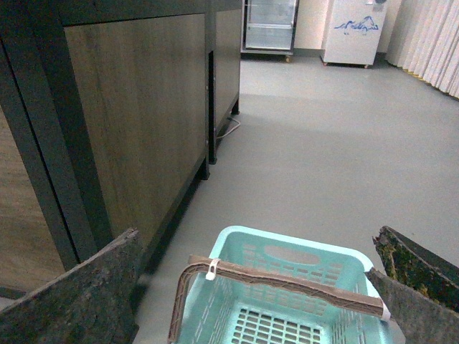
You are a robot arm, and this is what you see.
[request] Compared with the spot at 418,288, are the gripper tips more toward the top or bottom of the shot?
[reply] top
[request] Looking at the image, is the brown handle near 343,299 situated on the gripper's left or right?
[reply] right
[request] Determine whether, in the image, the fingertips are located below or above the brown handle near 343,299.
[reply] above
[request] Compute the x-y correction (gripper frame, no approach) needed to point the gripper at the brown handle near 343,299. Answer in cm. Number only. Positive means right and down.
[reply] 11.7, 20.5
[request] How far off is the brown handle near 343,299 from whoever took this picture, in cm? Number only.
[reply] 31.3
